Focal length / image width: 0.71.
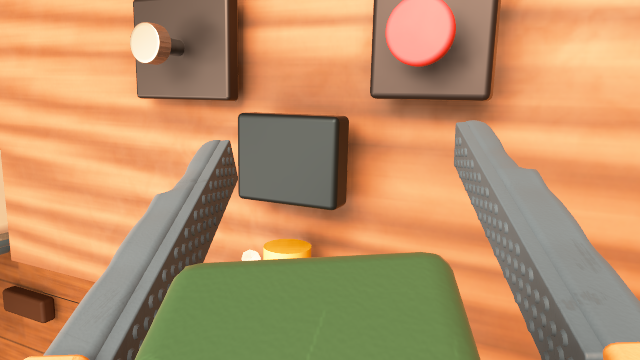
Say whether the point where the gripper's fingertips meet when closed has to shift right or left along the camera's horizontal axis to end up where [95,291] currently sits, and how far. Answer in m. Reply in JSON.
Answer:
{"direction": "left", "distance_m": 0.057}

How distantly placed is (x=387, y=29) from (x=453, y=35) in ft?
0.143

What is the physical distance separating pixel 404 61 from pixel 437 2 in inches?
1.63

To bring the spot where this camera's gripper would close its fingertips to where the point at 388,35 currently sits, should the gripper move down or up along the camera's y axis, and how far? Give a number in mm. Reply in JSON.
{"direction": "up", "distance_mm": 87}

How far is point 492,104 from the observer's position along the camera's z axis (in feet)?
1.189

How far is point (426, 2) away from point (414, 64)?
3.9 cm

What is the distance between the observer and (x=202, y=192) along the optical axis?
0.443 feet

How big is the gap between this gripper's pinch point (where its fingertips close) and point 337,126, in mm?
209

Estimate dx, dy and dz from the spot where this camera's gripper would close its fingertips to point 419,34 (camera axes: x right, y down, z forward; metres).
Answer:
(0.057, -0.085, 0.131)

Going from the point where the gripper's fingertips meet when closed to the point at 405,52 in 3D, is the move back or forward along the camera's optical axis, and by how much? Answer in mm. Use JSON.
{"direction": "forward", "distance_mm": 137}

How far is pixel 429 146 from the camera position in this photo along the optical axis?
38.8 cm

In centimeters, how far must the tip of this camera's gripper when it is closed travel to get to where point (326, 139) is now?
21.1

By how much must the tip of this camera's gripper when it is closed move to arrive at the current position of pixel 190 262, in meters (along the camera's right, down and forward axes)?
(-0.042, 0.032, -0.048)

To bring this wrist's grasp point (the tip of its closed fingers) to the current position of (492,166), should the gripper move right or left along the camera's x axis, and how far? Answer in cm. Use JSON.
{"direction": "right", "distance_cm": 4.1}

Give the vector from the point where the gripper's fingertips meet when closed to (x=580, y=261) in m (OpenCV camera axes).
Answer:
(0.044, 0.027, -0.077)

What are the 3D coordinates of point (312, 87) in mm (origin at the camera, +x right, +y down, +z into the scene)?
(-7, -86, 426)

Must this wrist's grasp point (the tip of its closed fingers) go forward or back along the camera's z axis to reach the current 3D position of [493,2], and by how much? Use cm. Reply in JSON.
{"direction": "forward", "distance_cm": 14.3}

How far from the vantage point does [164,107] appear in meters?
0.504

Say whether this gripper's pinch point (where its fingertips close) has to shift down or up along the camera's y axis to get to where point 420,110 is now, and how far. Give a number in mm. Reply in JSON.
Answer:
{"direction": "up", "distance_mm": 48}

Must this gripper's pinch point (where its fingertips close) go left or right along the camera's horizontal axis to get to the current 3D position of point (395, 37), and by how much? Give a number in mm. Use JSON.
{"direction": "right", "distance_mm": 43}
